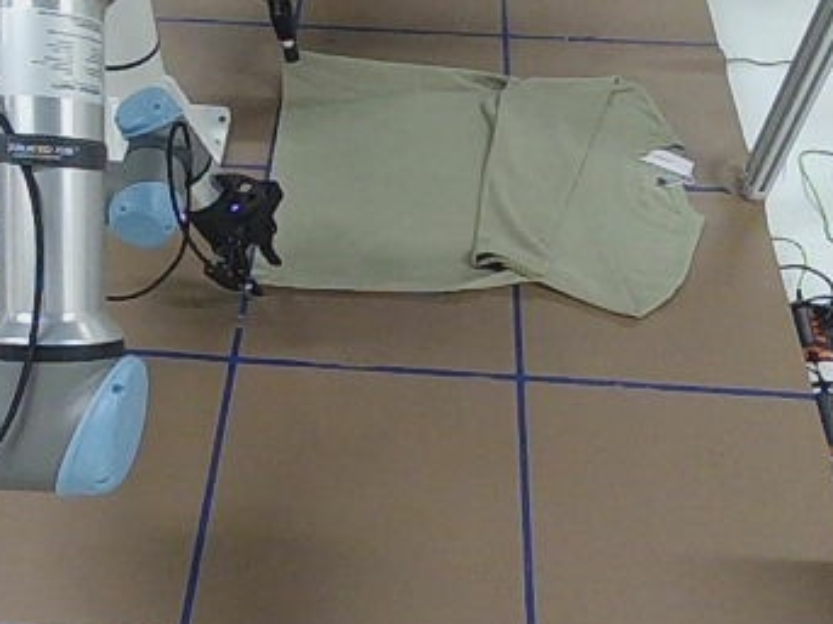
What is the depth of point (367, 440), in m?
1.177
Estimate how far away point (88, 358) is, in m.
0.703
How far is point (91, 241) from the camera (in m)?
0.709
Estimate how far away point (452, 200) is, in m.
1.437
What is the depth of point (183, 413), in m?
1.199
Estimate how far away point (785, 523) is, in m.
1.111
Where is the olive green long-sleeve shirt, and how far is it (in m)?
(579, 185), 1.453 m
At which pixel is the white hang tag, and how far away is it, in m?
(659, 156), 1.488 m
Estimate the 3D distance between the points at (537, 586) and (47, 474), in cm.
60.0
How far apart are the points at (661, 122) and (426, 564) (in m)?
0.919
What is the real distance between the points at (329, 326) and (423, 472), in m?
0.268
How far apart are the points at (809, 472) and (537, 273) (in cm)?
45.3
